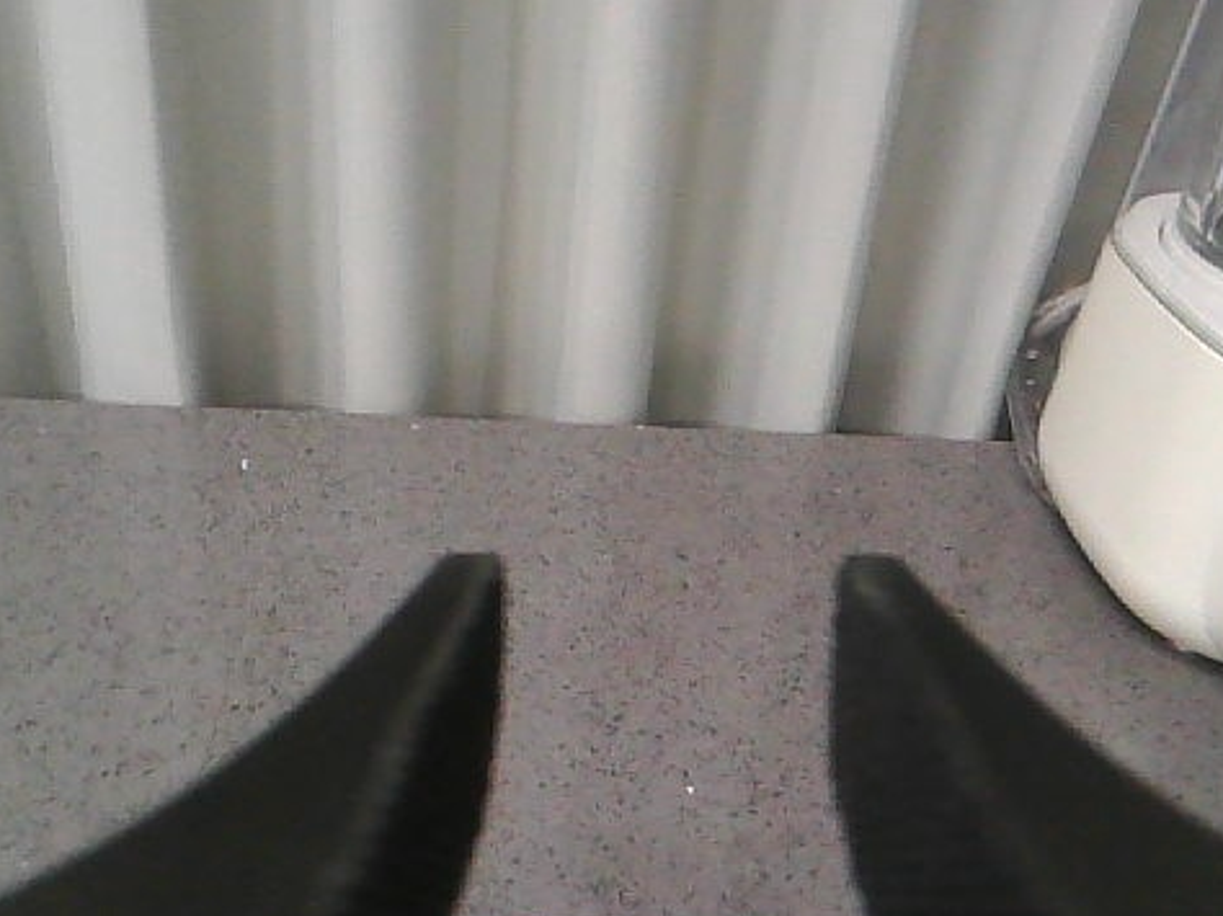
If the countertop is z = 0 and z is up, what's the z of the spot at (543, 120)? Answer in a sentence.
Its height is 6.9 in.
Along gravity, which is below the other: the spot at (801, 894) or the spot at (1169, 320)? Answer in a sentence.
The spot at (801, 894) is lower.
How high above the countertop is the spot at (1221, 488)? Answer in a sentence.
Its height is 4.4 in.
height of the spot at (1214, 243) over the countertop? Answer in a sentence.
It's 7.2 in up.
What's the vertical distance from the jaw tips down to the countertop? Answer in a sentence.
I'd estimate 13.5 in.
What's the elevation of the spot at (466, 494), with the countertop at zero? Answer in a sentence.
It's 0.0 in up.
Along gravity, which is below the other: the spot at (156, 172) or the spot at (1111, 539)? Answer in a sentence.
It's the spot at (1111, 539).
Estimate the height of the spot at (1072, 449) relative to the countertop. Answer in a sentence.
Its height is 2.4 in.
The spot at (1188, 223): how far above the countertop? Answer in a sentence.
It's 7.2 in up.
